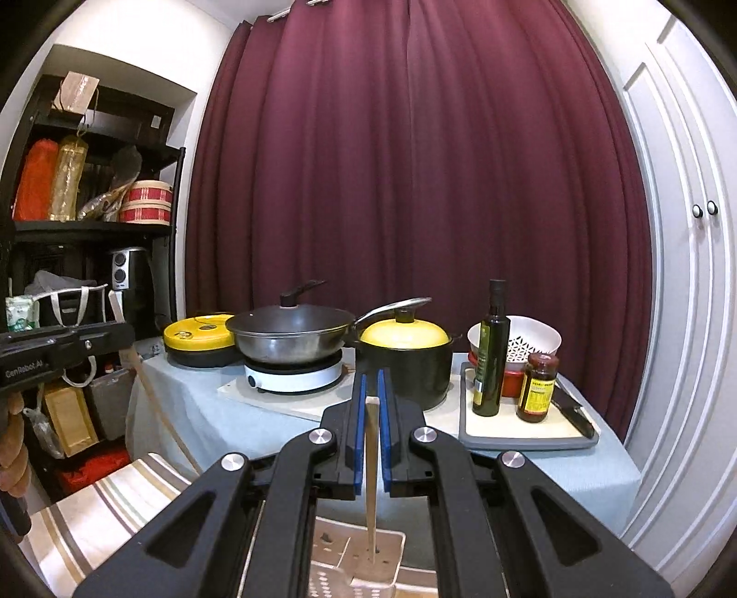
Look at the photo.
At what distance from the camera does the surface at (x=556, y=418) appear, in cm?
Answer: 45.8
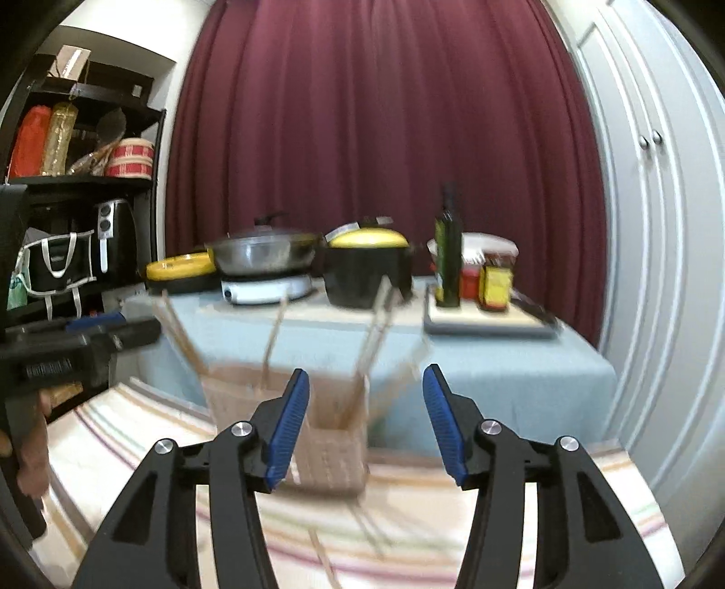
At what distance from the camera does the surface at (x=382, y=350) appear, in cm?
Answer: 49.2
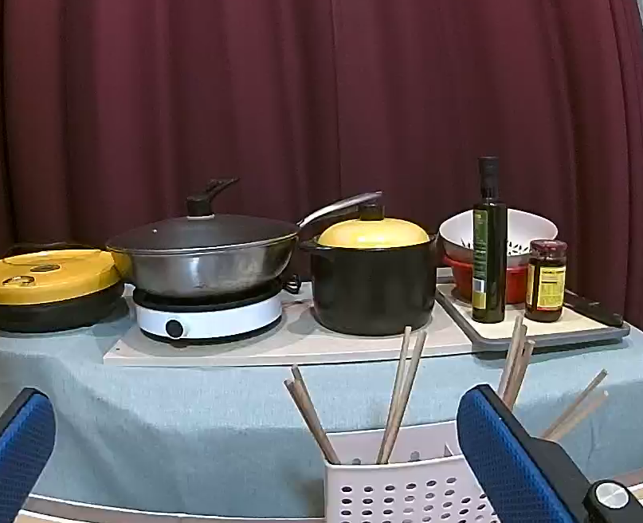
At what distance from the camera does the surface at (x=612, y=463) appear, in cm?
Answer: 63.4
